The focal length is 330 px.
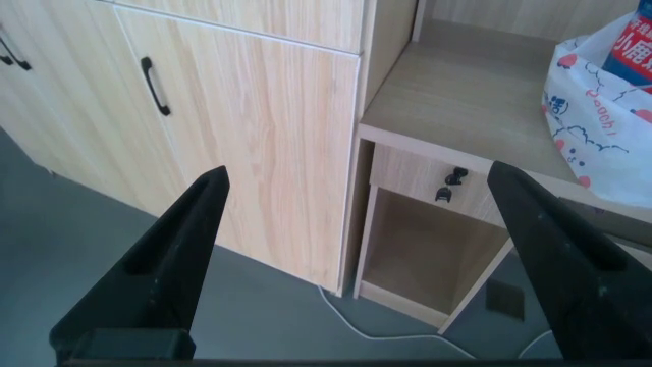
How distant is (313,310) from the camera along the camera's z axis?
98.7 cm

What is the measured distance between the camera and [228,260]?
1076 millimetres

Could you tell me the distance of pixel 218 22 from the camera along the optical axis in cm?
48.8

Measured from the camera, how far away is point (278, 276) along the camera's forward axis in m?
1.046

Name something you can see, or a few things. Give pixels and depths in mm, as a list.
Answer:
- bag (601, 97): 432 mm

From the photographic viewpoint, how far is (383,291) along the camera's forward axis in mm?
930

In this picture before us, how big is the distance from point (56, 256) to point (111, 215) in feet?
0.629

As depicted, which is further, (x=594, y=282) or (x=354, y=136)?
(x=354, y=136)

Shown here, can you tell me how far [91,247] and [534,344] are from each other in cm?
136.6

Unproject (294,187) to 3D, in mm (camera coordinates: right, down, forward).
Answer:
(-66, -12, 686)

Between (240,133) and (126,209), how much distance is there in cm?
77.7

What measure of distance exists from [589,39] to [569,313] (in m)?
0.606

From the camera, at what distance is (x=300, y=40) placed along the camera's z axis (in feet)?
1.506

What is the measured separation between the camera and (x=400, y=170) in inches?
22.13

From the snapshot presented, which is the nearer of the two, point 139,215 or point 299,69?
point 299,69

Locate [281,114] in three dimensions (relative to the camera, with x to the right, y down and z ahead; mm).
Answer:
(-77, -131, 564)

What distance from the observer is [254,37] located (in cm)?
48.1

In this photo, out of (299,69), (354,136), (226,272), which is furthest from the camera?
(226,272)
